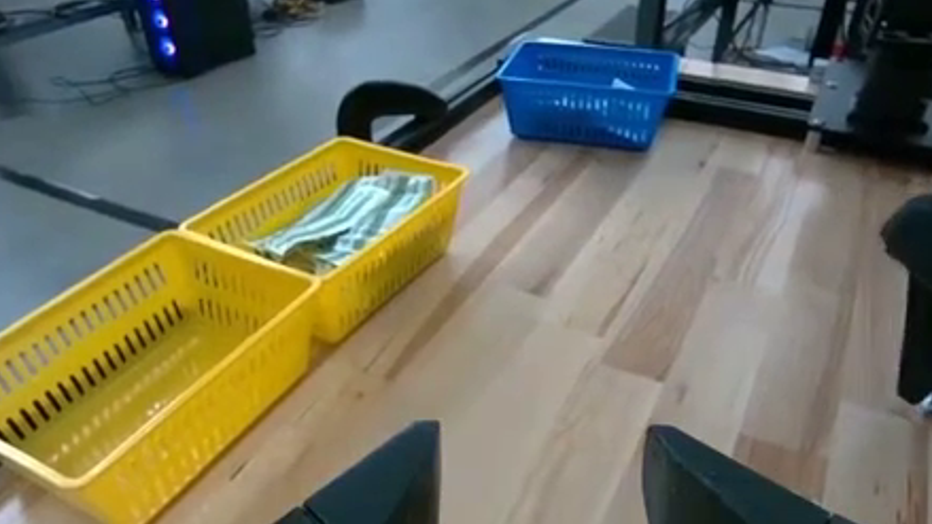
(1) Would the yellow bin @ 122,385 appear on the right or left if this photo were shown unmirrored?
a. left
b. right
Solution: a
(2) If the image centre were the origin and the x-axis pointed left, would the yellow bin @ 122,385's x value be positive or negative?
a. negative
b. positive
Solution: b
